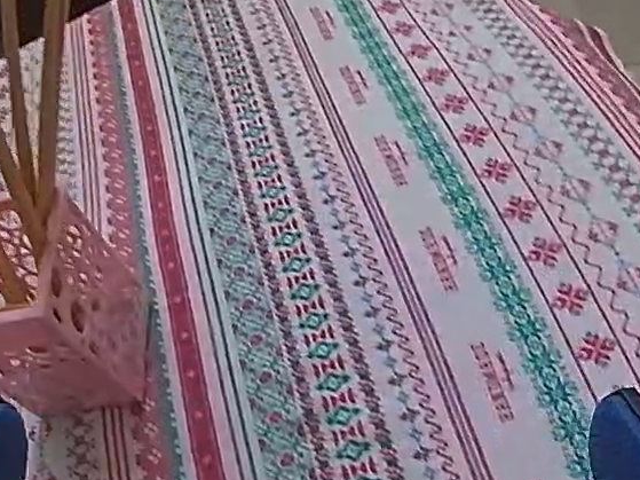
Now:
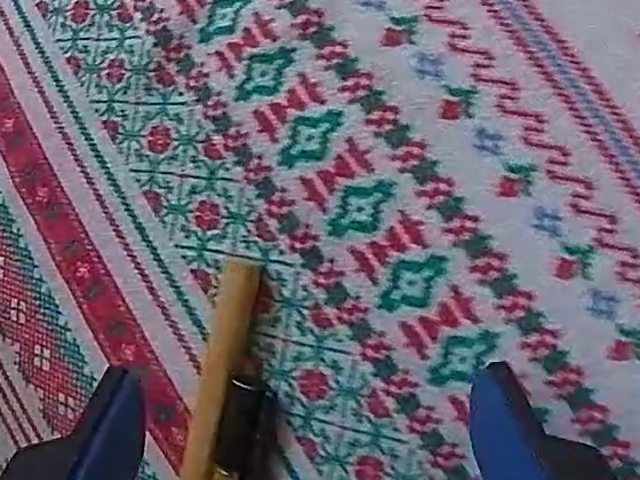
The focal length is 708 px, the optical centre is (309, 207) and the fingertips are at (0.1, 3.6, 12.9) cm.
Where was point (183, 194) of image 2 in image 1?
out of view
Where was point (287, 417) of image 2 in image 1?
out of view
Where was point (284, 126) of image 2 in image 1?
[354, 477]
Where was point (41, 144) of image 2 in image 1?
[217, 435]
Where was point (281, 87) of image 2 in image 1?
[358, 459]
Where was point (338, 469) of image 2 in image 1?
out of view
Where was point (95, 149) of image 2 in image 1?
[249, 450]
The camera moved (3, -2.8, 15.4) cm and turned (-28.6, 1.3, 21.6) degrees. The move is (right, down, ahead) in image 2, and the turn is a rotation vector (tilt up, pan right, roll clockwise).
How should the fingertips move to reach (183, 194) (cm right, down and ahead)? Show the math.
In image 1: out of view, so can't triangulate
Depth ≈ 15.3 cm
Right of the camera = (x − centre x) × depth ÷ focal length = (183 − 309) × 15.3 ÷ 708 = -2.7 cm
Down from the camera = (y − centre y) × depth ÷ focal length = (194 − 207) × 15.3 ÷ 708 = -0.3 cm
From the fingertips = (right, down, depth) − fingertips = (-2.7, -0.3, 15.3) − (0.1, 3.6, 12.9) = (-2.8, -3.9, 2.4) cm
Is that point where the fingertips would close? no
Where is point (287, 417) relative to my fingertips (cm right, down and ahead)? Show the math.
In image 1: out of view, so can't triangulate
Depth ≈ 14.2 cm
Right of the camera = (x − centre x) × depth ÷ focal length = (287 − 309) × 14.2 ÷ 708 = -0.4 cm
Down from the camera = (y − centre y) × depth ÷ focal length = (417 − 207) × 14.2 ÷ 708 = 4.2 cm
From the fingertips = (right, down, depth) − fingertips = (-0.4, 4.2, 14.2) − (0.1, 3.6, 12.9) = (-0.5, 0.6, 1.3) cm
Is that point where the fingertips would close? maybe
